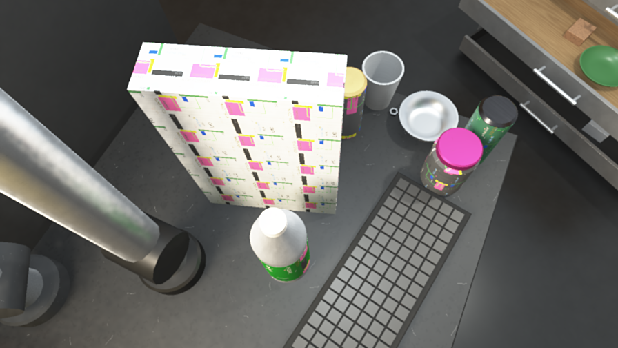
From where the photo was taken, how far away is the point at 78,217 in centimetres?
36.0

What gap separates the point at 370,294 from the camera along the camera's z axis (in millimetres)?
590

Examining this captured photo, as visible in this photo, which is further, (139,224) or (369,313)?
(369,313)

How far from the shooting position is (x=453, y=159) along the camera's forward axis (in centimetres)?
57.0

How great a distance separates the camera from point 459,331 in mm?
1193

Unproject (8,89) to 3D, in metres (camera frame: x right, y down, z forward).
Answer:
(-0.455, -0.128, 0.626)

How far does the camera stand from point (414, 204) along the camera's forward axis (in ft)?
2.11

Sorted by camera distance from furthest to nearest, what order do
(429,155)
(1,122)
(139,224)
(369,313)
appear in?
(429,155)
(369,313)
(139,224)
(1,122)

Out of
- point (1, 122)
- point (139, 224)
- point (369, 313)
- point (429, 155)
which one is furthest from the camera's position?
point (429, 155)

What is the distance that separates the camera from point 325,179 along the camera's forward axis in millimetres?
533

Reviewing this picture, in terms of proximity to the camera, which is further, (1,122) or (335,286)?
(335,286)

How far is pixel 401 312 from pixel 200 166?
34.1 cm

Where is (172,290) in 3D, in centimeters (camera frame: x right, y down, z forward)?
(-19.4, 16.5, 58.8)

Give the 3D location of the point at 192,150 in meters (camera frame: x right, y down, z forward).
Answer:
(-0.140, -0.029, 0.497)

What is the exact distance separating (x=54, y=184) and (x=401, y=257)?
458 mm

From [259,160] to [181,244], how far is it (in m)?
0.15

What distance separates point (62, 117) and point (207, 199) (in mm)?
316

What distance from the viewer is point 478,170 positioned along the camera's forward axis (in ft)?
2.23

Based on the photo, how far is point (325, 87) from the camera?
381mm

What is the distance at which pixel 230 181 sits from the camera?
576mm

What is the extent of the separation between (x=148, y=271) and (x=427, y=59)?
54.63 inches

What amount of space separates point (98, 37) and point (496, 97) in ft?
2.22

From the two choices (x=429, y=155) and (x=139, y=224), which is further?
(x=429, y=155)
